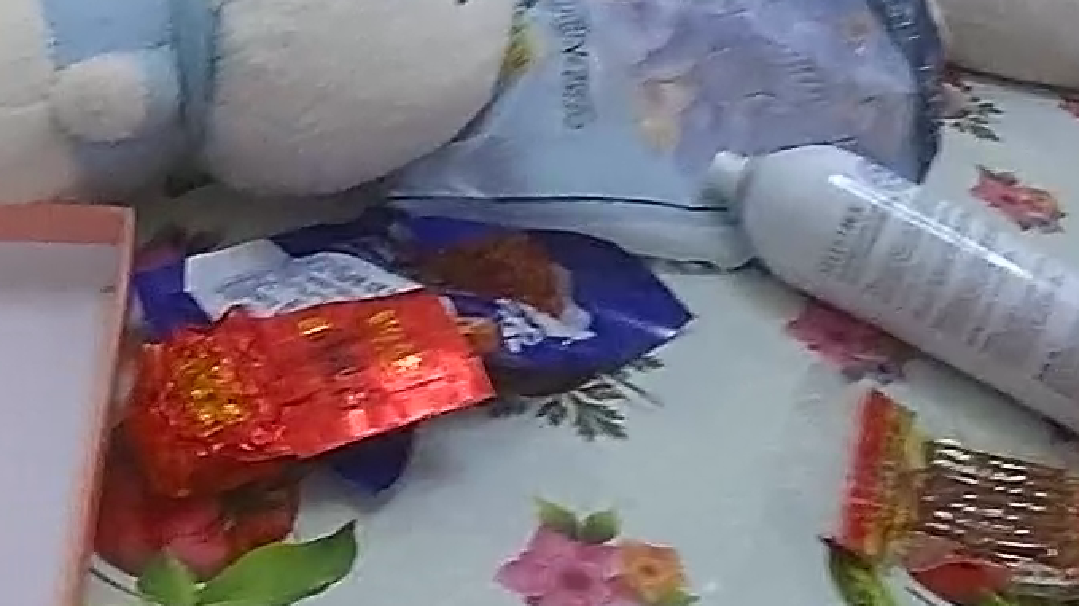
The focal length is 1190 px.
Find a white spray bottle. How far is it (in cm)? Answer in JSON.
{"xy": [977, 317], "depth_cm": 43.1}
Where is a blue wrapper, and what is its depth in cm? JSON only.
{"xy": [560, 317], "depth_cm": 43.2}
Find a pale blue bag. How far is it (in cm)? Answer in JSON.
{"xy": [737, 45], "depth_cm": 47.1}
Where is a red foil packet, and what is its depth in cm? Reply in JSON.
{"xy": [301, 390], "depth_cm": 33.9}
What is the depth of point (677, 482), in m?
0.385
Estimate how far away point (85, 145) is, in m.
0.355
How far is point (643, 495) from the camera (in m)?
0.377
